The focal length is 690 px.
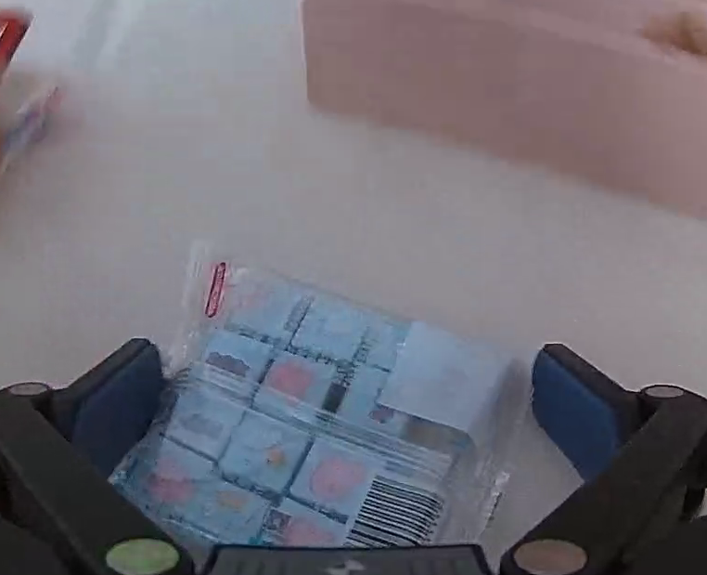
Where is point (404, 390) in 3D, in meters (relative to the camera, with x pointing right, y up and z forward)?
(0.010, -0.020, 0.134)

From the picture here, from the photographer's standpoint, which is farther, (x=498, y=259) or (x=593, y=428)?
(x=498, y=259)

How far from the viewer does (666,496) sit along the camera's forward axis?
0.228 feet

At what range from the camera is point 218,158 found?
0.667 ft

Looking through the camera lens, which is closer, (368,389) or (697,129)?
(368,389)

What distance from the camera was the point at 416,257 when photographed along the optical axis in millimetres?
183

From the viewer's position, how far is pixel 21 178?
0.647 ft

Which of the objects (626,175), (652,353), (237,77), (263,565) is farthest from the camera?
(237,77)

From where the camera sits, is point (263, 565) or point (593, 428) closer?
point (263, 565)

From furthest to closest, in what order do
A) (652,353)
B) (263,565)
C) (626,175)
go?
(626,175)
(652,353)
(263,565)

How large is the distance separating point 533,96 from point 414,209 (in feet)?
0.152

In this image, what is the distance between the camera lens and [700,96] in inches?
6.36

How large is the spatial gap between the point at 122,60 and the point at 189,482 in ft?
0.559

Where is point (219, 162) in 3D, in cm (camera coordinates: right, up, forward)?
(-4.0, 3.7, 20.3)

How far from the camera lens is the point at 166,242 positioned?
0.184m

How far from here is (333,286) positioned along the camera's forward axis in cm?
17.7

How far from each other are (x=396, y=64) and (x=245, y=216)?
0.061 metres

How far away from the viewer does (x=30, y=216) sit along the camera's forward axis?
0.188 metres

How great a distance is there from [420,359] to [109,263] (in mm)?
92

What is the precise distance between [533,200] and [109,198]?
0.124 meters

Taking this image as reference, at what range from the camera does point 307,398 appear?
5.25 inches

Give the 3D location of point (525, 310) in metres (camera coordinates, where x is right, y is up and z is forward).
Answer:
(0.044, -0.006, 0.173)

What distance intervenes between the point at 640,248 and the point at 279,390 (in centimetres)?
11.2
